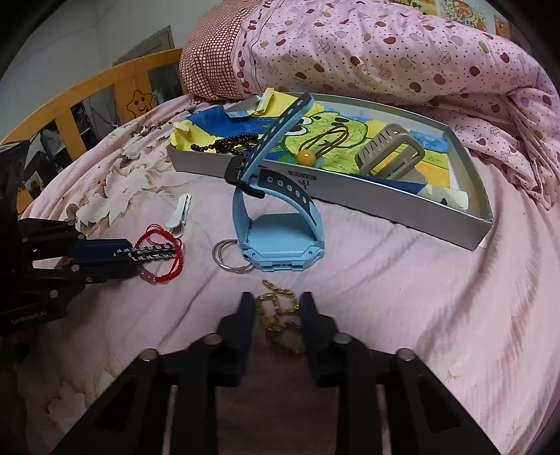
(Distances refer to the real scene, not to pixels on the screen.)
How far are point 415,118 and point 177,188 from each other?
1.191 ft

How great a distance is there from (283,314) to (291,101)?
1.195 feet

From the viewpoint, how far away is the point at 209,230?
16.4cm

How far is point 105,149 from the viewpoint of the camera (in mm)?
313

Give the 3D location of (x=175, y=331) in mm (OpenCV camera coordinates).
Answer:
(-62, 53, 113)

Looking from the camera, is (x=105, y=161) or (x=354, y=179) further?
(x=105, y=161)

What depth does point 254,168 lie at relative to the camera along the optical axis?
0.096 metres

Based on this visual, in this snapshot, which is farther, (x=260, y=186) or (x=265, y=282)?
(x=265, y=282)

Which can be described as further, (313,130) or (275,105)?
(275,105)

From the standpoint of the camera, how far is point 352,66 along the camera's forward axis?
0.234 metres

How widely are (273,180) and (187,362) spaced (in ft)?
0.300

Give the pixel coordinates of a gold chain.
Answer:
(278, 315)

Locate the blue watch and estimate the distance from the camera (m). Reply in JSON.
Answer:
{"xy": [280, 242], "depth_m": 0.135}

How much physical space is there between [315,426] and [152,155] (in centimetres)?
38.1

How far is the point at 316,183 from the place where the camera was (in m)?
0.161

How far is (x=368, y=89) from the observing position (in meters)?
0.260

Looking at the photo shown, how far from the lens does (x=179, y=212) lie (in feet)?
0.580

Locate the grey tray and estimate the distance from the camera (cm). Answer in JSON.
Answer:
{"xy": [350, 203], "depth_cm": 16.0}

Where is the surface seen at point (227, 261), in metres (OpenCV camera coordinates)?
(-0.033, 0.012, 0.145)

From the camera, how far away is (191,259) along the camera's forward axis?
0.482 feet
